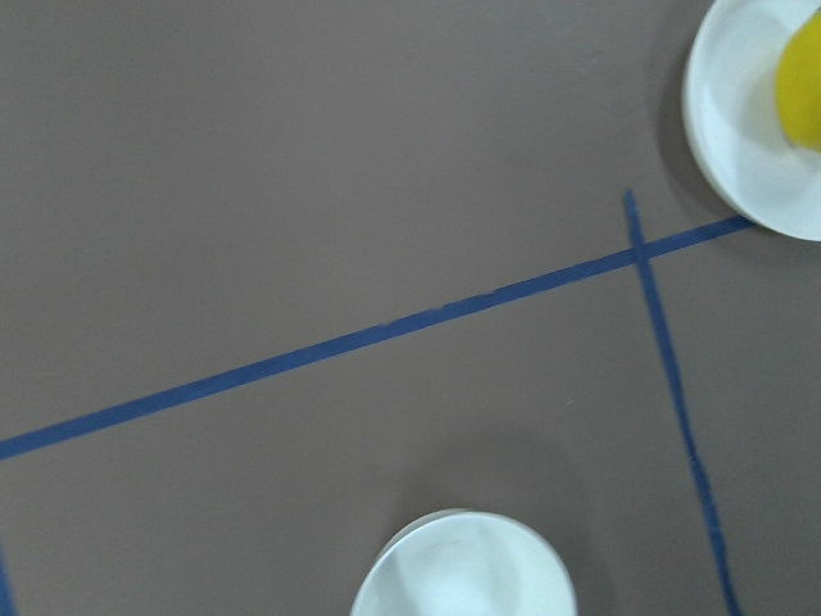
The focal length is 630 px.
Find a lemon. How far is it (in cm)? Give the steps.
Position in the image: (799, 69)
Edges: (798, 31), (798, 144)
Apparent span = 144 - 31 = 113 px
True span: about 6.7 cm
Distance from the camera = focal length * true span / apparent span = 630 * 6.7 / 113 = 37.4 cm
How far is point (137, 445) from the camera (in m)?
0.34
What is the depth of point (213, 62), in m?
0.35
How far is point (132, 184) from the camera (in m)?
0.34
